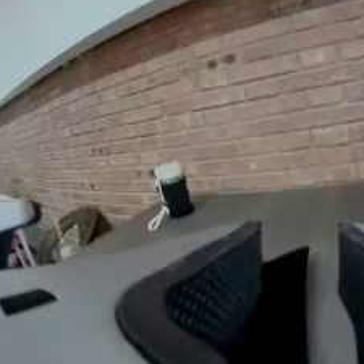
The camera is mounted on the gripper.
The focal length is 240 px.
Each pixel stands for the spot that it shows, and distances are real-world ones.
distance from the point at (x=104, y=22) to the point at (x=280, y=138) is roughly 787 millimetres
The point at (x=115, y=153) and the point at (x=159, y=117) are 351 millimetres apart.
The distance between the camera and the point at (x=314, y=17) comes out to 502 millimetres.
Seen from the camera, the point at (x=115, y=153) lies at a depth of 1239 millimetres.
